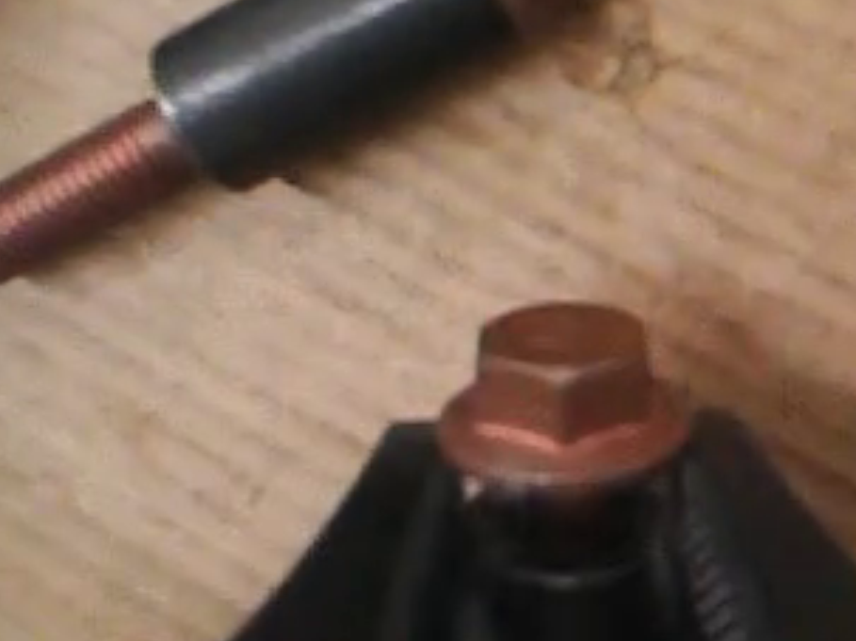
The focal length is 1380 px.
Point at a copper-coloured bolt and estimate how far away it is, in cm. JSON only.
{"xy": [569, 410], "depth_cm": 10.6}
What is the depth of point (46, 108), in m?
0.157
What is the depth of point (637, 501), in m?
0.105
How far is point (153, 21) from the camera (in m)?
0.155
